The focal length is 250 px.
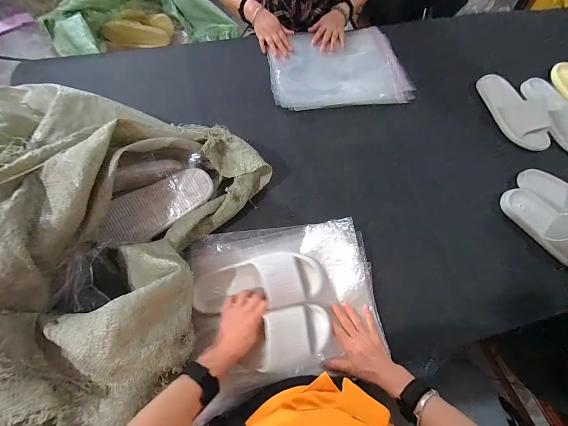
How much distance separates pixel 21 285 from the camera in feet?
1.12

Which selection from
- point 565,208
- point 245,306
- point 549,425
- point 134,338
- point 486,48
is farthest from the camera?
point 486,48

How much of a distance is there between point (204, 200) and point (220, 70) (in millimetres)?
477

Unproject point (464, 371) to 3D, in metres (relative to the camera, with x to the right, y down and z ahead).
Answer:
(0.581, 0.510, 0.809)

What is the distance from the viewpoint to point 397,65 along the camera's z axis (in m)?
0.80

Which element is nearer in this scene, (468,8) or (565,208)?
(565,208)

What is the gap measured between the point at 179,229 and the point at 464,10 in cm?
161.7

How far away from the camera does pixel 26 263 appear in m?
0.35

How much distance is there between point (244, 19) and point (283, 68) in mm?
251

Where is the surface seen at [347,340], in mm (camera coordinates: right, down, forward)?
(127, 252, 498)

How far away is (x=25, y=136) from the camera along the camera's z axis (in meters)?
0.46

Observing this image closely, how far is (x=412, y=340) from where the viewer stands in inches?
36.60

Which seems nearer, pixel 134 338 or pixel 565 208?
pixel 134 338

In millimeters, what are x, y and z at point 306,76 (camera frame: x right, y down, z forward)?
(70, -422, 776)

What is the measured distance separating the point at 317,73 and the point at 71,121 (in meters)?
0.66

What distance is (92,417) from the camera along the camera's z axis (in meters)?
0.35

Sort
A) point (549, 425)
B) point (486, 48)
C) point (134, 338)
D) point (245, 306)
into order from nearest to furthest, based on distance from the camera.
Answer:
point (134, 338) < point (245, 306) < point (549, 425) < point (486, 48)

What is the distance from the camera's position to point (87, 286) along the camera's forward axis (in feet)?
1.34

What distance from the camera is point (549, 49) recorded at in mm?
962

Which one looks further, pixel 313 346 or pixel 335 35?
pixel 335 35

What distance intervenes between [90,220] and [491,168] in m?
0.95

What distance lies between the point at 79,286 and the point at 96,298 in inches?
1.22

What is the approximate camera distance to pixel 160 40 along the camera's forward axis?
1.14 metres
